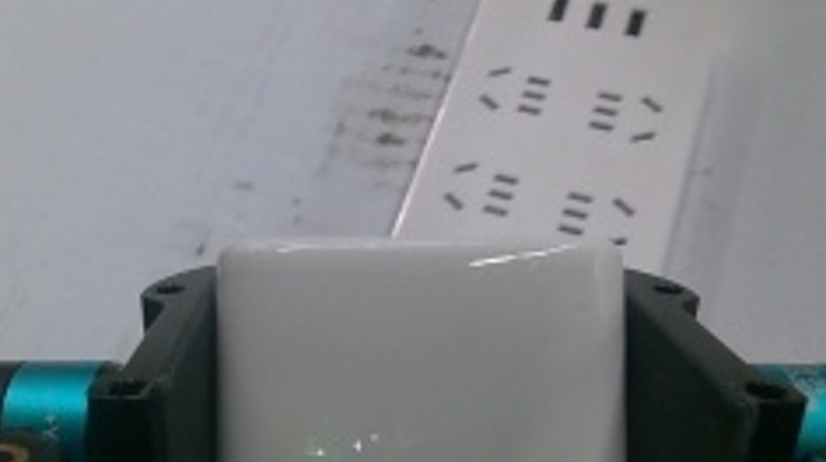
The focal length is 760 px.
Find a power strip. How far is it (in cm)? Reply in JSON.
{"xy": [572, 110], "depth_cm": 26.4}
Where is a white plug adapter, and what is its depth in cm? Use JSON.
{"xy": [418, 449], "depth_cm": 9.0}
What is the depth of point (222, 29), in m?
0.34
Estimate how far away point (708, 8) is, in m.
0.27
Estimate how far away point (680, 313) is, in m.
0.09
